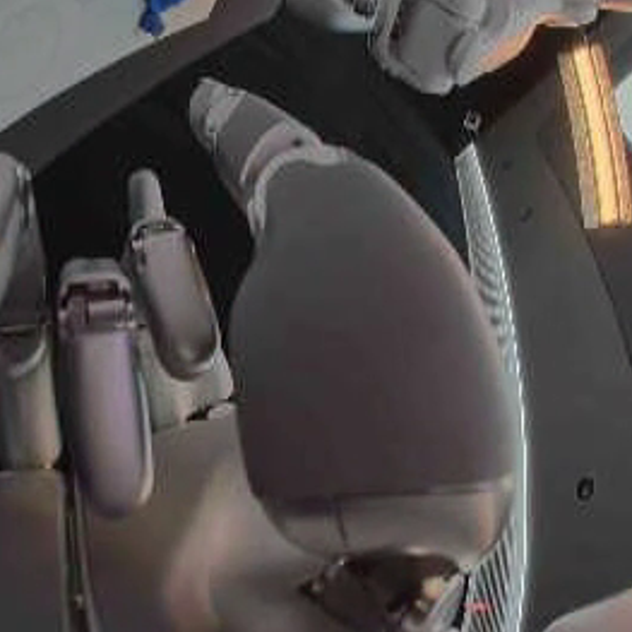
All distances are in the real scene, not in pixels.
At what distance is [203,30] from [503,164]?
2.668 m

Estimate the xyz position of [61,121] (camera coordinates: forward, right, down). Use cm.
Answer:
(21.9, -24.1, -14.3)

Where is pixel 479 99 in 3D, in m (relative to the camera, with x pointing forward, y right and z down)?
(2.616, 1.623, -1.499)

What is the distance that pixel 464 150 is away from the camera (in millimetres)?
2790

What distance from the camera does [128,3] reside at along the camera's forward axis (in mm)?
182

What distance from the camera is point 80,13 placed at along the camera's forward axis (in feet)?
0.459

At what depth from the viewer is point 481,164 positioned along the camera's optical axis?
8.263ft

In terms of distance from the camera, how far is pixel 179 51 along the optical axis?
362 millimetres

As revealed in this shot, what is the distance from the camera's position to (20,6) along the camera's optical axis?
88mm

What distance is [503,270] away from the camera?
1777 millimetres

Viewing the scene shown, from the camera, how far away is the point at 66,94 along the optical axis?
0.201 m

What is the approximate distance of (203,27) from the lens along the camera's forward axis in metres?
0.374

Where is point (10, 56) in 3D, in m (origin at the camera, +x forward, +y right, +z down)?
(0.106, -0.179, -0.118)
